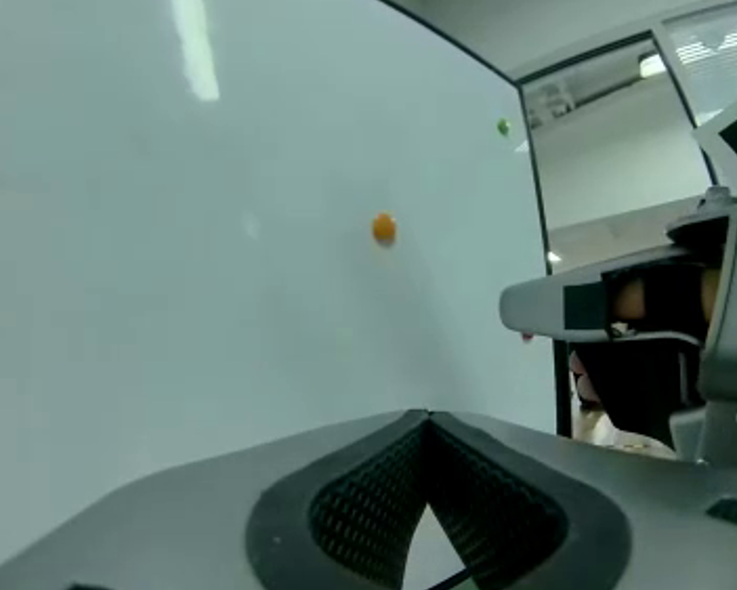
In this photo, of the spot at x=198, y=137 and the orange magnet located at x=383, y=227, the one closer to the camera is the spot at x=198, y=137.
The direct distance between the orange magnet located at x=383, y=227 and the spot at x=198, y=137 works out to 21.7 centimeters.
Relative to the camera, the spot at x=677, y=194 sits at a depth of 197.4 centimeters.
